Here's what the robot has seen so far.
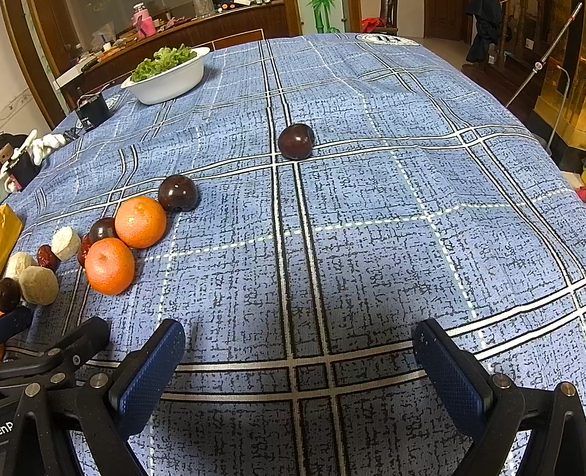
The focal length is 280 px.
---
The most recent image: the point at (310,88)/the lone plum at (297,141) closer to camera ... lone plum at (297,141)
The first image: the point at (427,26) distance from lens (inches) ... 116.3
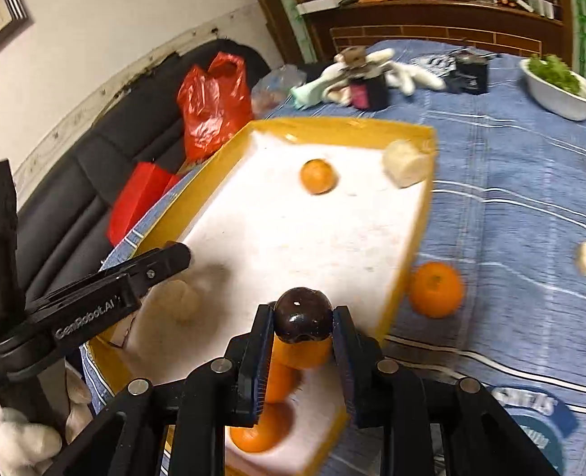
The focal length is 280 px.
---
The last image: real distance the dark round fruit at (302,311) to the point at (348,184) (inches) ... 7.1
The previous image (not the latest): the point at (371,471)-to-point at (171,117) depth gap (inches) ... 8.9
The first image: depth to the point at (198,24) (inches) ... 32.1
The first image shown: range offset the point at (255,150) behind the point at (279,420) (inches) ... 4.8
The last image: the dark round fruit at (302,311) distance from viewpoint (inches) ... 4.5
